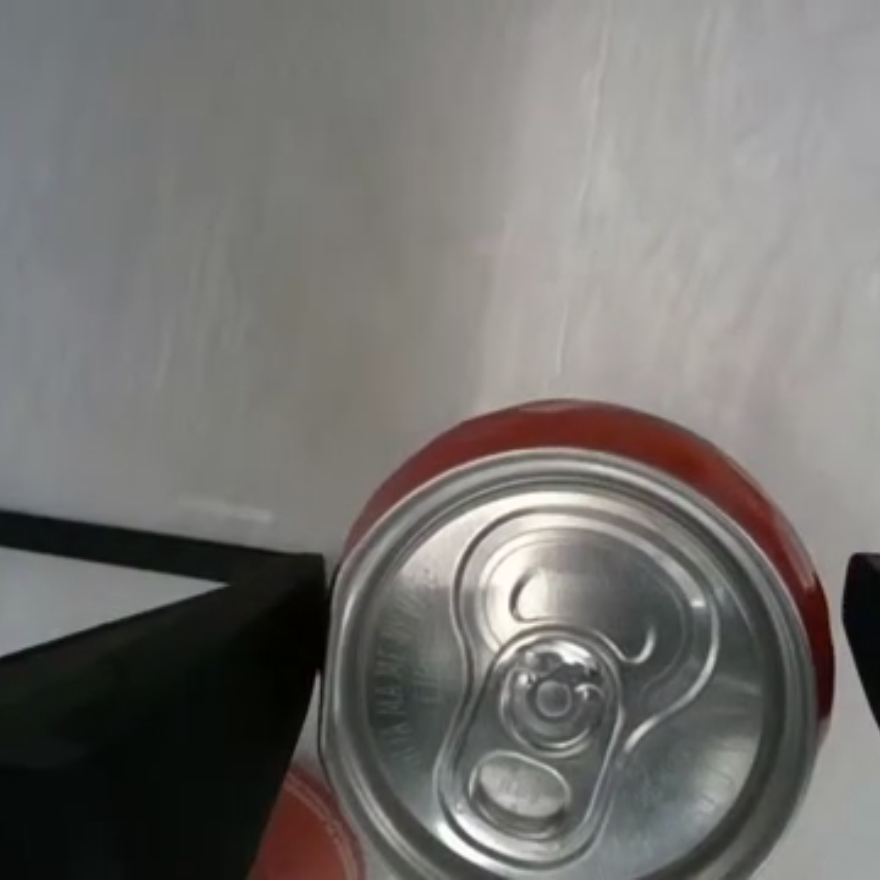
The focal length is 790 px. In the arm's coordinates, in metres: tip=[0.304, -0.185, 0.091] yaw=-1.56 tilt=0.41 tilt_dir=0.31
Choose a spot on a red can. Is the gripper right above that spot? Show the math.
Red can: at (573, 661)
Spot straight below the gripper: (579, 586)
Gap right in the picture ≈ 0.001 m
Gap up in the picture ≈ -0.006 m
Picture right, in the arm's axes = (cos(yaw), sin(yaw)) = (cos(-1.56), sin(-1.56)) = (0.011, -1.000)
Picture up, in the arm's axes = (-sin(yaw), cos(yaw)) = (1.000, 0.011)
Move = gap right · picture right + gap up · picture up = 0.001 · (0.011, -1.000) + (-0.006) · (1.000, 0.011) = (-0.006, -0.001) m
Goal = tip + move = (0.304, -0.185) + (-0.006, -0.001) = (0.298, -0.186) m
Length of the move = √((-0.006)² + (-0.001)²) = 0.006 m
Lined up (within 0.02 m)? 0.006 < 0.02, so yes
